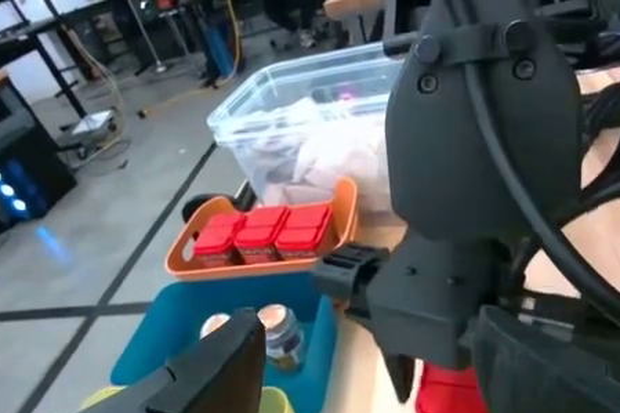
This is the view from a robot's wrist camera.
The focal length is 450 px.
lateral gap to the orange bin located at [250, 270] (millimetres; count right as positive): -88
the orange bin located at [250, 270] depth value (millimetres): 458
